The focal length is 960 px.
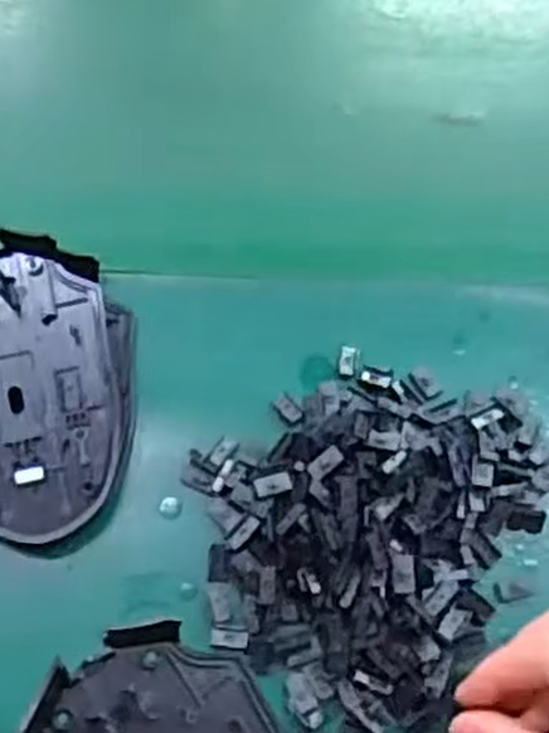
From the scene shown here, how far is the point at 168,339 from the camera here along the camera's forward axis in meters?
0.399

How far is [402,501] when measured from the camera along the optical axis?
358 millimetres

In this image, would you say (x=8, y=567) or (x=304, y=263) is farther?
(x=304, y=263)

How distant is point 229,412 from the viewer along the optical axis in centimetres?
38.6

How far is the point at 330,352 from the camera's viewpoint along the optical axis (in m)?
0.397

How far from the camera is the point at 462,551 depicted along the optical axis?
1.179 ft

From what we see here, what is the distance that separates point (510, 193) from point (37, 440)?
0.773ft

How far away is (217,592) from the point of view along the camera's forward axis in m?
0.355

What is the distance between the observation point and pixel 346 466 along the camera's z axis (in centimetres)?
35.6

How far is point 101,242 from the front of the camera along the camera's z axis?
16.89 inches

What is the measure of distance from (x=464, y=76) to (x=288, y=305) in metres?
0.149

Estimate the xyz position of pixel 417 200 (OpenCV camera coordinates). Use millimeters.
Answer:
(65, -75, 439)

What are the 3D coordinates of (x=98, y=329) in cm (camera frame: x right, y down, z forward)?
(-6.8, -1.4, 37.2)

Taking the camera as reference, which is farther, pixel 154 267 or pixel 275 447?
pixel 154 267

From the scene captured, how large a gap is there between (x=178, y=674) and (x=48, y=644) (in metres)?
0.085

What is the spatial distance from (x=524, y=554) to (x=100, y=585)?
16.3 cm

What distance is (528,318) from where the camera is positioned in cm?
40.8

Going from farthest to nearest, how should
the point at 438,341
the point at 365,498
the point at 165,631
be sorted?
the point at 438,341
the point at 365,498
the point at 165,631

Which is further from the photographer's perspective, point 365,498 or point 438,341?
point 438,341

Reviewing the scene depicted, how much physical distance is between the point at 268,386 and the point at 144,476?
0.063 metres

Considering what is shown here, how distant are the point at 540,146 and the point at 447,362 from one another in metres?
0.121

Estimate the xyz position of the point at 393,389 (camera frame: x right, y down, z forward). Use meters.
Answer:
(0.048, 0.010, 0.385)

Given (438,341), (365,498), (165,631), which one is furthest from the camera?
(438,341)
